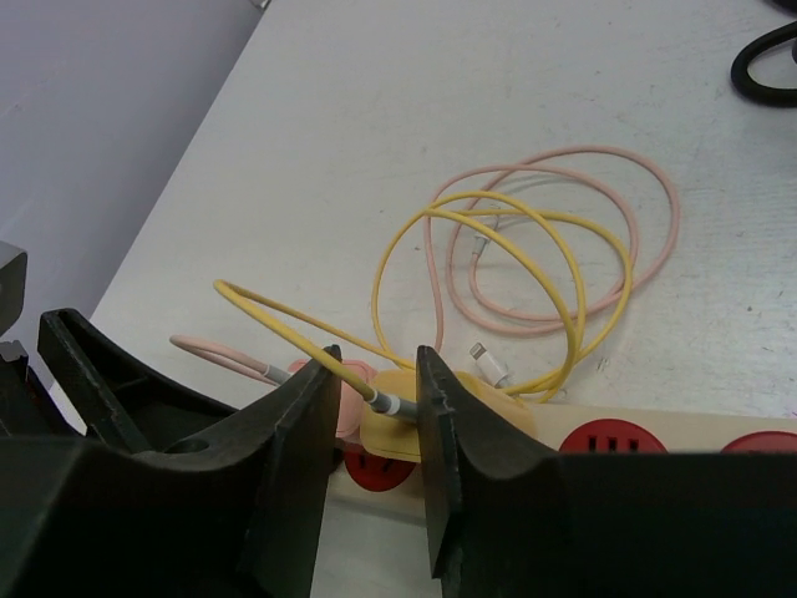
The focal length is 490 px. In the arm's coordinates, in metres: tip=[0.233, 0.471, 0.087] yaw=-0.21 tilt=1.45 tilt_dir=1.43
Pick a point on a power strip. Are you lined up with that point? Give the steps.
Power strip: at (590, 429)
Going straight down, the gripper lands at: (473, 429)
Error right in the image ≈ 0.051 m
Error up in the image ≈ -0.016 m
Image right, in the arm's axes = (cos(yaw), sin(yaw)) = (cos(-0.21), sin(-0.21)) = (0.978, -0.208)
Image up, in the arm's axes = (-sin(yaw), cos(yaw)) = (0.208, 0.978)
Move = error right * image right + error up * image up = 0.051 * (0.978, -0.208) + (-0.016) * (0.208, 0.978) = (0.047, -0.026) m
Target = tip + move = (0.233, 0.471) + (0.047, -0.026) = (0.280, 0.445) m
Length of the move = sqrt(0.047^2 + (-0.026)^2) = 0.054 m
Lined up (within 0.02 m)? 0.054 >= 0.02, so no
